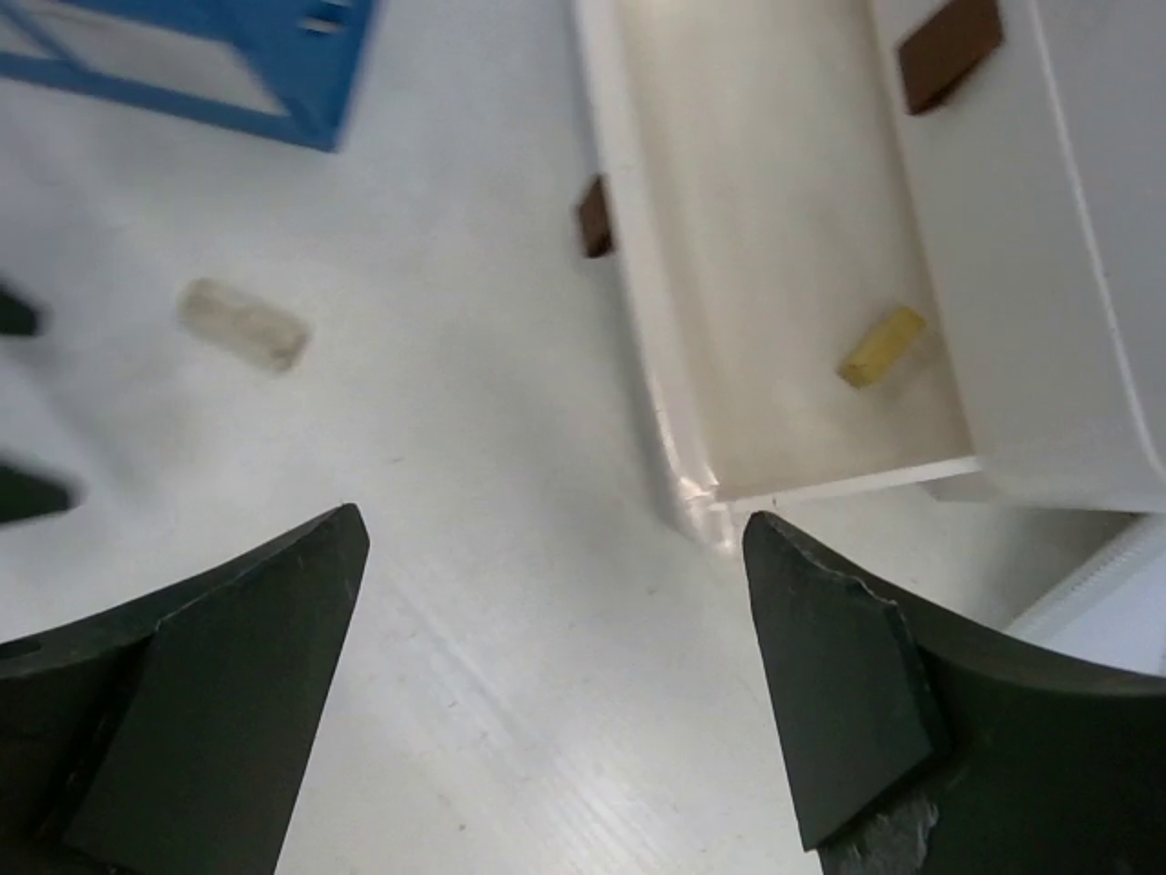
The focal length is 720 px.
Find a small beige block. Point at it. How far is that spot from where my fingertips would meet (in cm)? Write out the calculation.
Where the fingertips would meet: pixel (553, 528), depth ≈ 14.9 cm
Small beige block: pixel (884, 345), depth ≈ 29.8 cm
Forward = object depth - fingertip depth = 29.8 - 14.9 = 14.9 cm
Right of the fingertips ≈ 13.3 cm
Down from the fingertips ≈ -6.0 cm
Straight-line distance = √(forward² + right² + down²) = √(14.9² + 13.3² + (-6.0)²) = 20.9 cm
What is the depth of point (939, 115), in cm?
23.1
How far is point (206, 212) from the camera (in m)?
0.34
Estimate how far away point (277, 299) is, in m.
0.34
